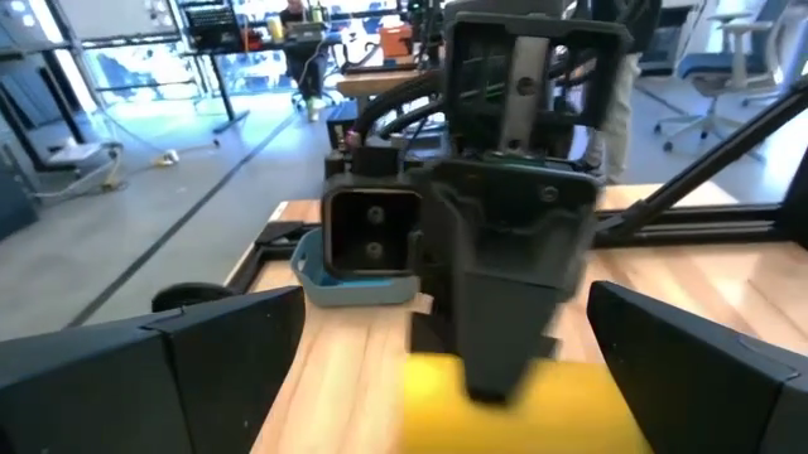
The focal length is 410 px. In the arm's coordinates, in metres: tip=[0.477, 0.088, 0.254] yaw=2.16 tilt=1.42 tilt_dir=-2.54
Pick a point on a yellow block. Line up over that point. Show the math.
Yellow block: at (568, 416)
Going straight down, the gripper lands at: (445, 302)
Gap right in the picture ~ 0.023 m
Gap up in the picture ~ -0.030 m
Picture right, in the arm's axes = (cos(yaw), sin(yaw)) = (cos(2.16), sin(2.16)) = (-0.556, 0.831)
Picture up, in the arm's axes = (-sin(yaw), cos(yaw)) = (-0.831, -0.556)
Move = gap right * picture right + gap up * picture up = 0.023 * (-0.556, 0.831) + (-0.030) * (-0.831, -0.556) = (0.012, 0.036) m
New position = tip + move = (0.477, 0.088) + (0.012, 0.036) = (0.489, 0.124) m
Length of the move = sqrt(0.012**2 + 0.036**2) = 0.038 m
Already lined up (within 0.02 m)? 0.038 >= 0.02, so no
